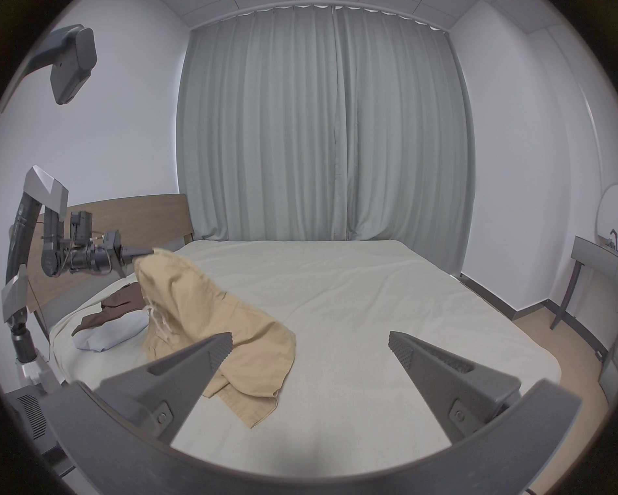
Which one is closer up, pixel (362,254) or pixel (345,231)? Pixel (362,254)
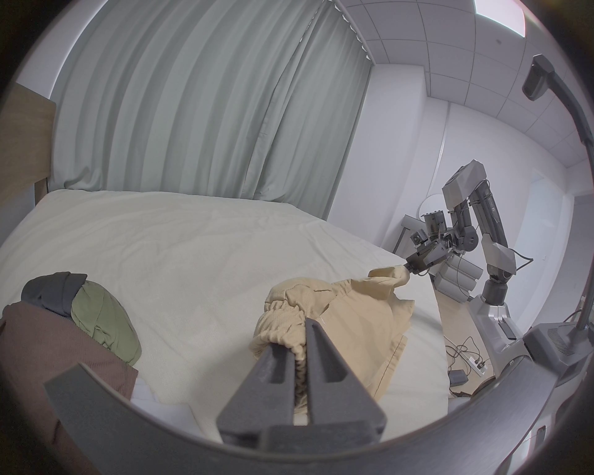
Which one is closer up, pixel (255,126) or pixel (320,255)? Pixel (320,255)
